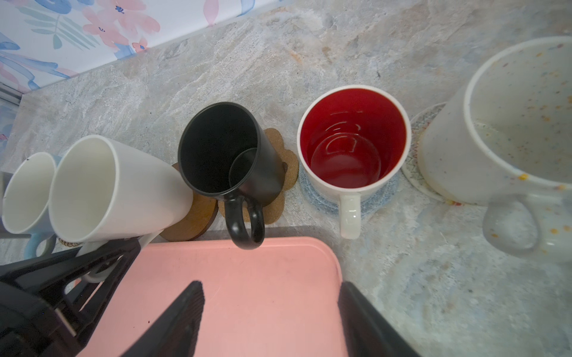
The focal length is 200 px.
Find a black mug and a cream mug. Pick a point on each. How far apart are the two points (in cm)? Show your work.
Black mug: at (231, 167), depth: about 26.7 cm
Cream mug: at (507, 140), depth: about 18.6 cm
Offset in the image plane: about 27.3 cm
Depth offset = 26.7 - 18.6 = 8.1 cm
Distance = sqrt(offset in the image plane^2 + depth offset^2) = sqrt(27.3^2 + 8.1^2) = 28.5 cm
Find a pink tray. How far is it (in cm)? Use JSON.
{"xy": [271, 288], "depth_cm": 22.8}
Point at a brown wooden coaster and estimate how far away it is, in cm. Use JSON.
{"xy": [273, 211], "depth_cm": 24.6}
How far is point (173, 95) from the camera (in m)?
0.35
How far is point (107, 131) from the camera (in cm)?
38.0
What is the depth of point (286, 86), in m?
0.29
